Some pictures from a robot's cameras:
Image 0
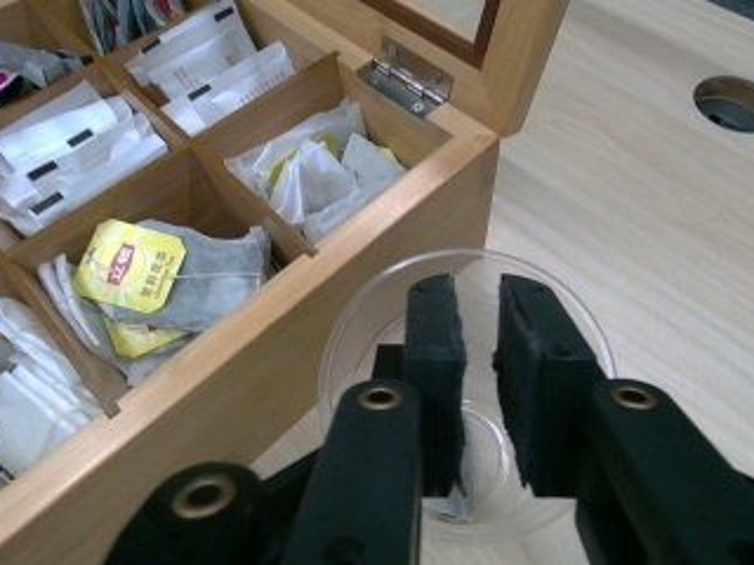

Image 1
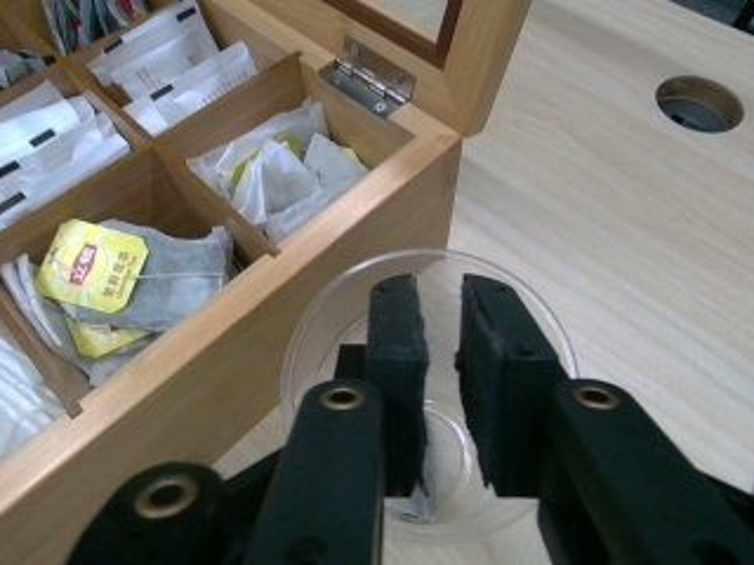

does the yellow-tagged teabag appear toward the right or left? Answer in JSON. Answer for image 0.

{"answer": "left"}

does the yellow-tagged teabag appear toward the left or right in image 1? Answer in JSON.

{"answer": "left"}

